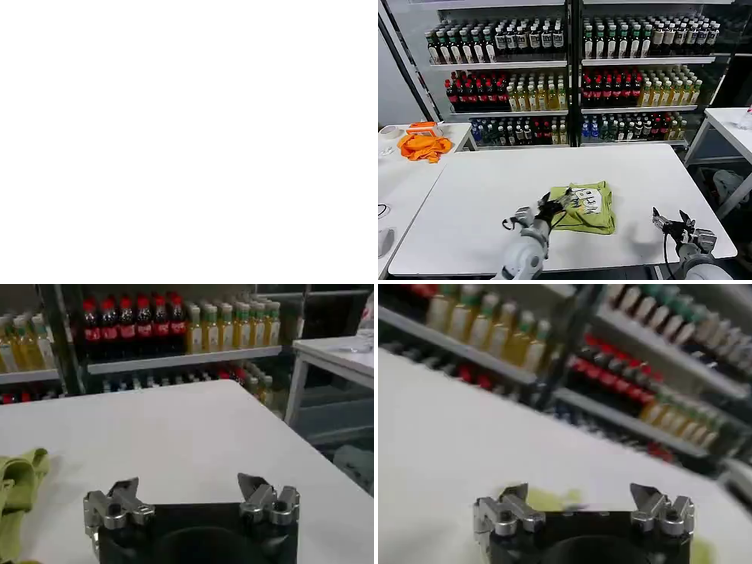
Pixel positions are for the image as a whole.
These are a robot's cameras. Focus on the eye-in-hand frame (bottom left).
Compare the shelves at <166, 360> with the spot at <304, 396>: which one is closer to the camera? shelves at <166, 360>
How far from the spot at <200, 307> is the spot at <51, 307> in millimetres? No need to be exact. 585
Give the depth of the spot at <345, 372> relative to the camera. Answer in millimetres. No need to be exact. 829
Distance from camera to the spot at <51, 307>: does it exceed 490 mm? Yes.
Estimate the real-world distance between the spot at <345, 372> and the shelves at <166, 360>. Answer in millimetres. No need to be exact. 671
